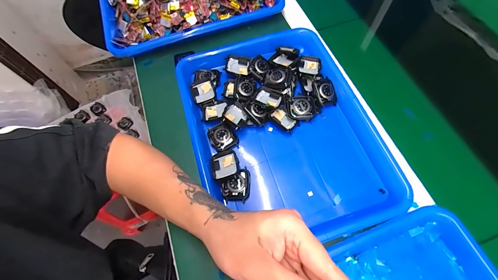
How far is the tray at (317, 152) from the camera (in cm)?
36.3
